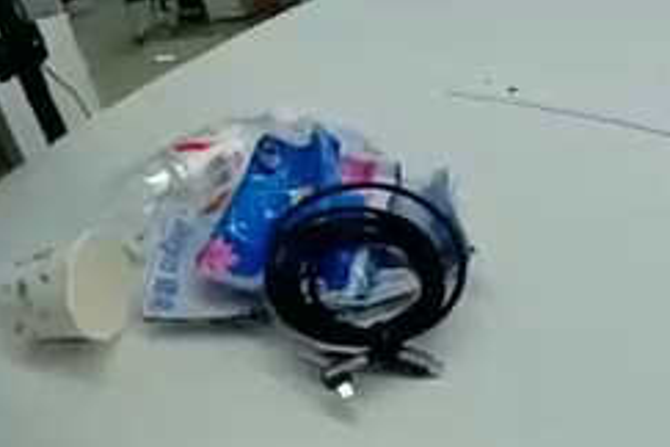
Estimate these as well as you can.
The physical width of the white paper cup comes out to 5.5 centimetres.
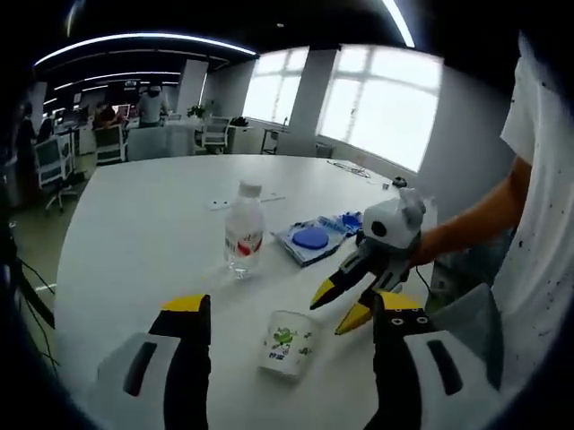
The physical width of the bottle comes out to 5.8 centimetres.
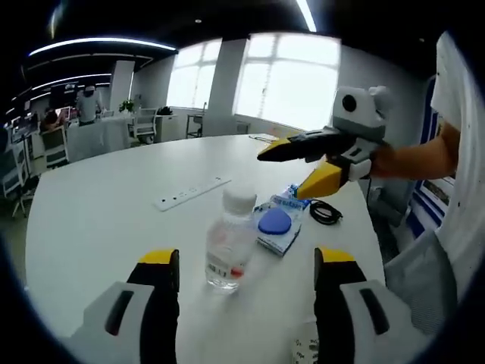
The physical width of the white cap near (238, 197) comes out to 3.0 centimetres.
